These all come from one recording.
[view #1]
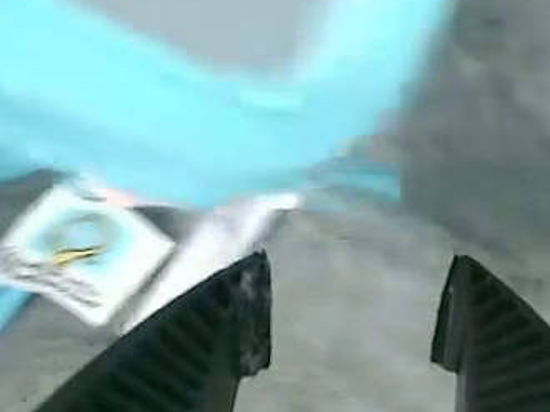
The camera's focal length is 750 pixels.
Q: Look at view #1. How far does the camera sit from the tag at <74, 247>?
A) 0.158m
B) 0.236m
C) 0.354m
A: A)
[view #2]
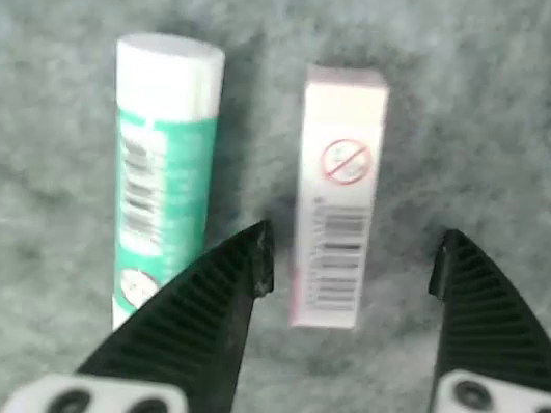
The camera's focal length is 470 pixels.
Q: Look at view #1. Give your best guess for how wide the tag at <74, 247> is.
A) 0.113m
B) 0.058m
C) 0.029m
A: C)
